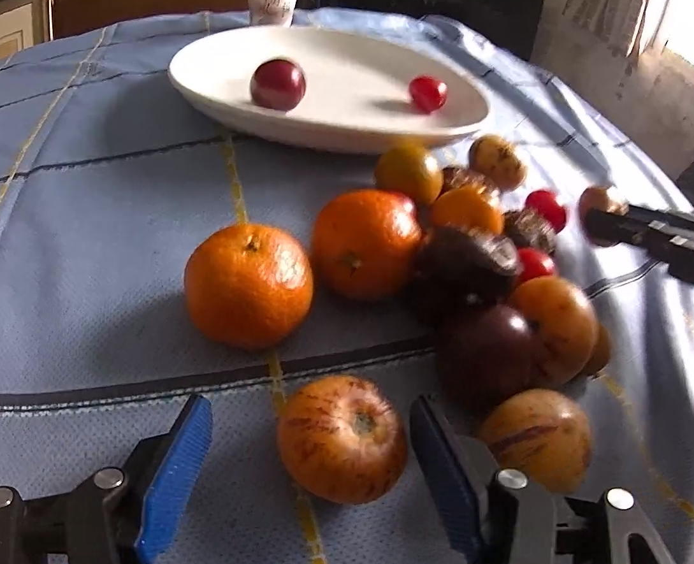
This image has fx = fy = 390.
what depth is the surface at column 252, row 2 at Somewhere near 40.7 centimetres.
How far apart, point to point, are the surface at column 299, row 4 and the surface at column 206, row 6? They're about 31.0 centimetres apart.
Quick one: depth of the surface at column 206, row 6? 97.8 centimetres or so.
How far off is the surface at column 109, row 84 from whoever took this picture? Estimated at 29.0 centimetres.
